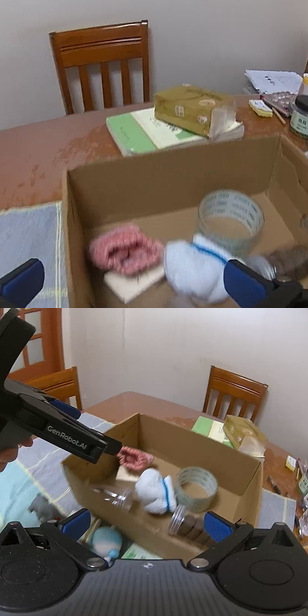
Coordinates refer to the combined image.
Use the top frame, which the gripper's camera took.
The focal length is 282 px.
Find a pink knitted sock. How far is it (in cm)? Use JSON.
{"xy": [124, 249], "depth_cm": 27.5}
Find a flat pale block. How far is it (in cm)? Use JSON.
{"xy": [137, 282], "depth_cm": 28.8}
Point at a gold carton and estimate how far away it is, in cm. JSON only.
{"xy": [189, 109], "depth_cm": 47.4}
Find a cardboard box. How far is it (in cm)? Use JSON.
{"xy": [175, 172], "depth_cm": 34.2}
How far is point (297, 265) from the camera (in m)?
0.27
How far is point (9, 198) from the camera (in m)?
0.44
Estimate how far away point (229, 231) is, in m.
0.36
